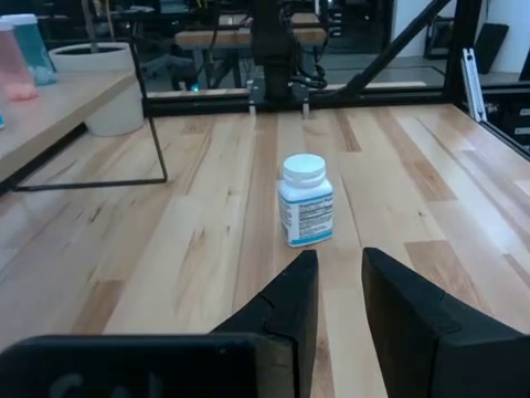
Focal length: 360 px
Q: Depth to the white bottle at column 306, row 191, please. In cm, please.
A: 33.2 centimetres
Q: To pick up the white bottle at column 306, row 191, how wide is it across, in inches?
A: 2.0 inches
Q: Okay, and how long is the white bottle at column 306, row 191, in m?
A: 0.089 metres
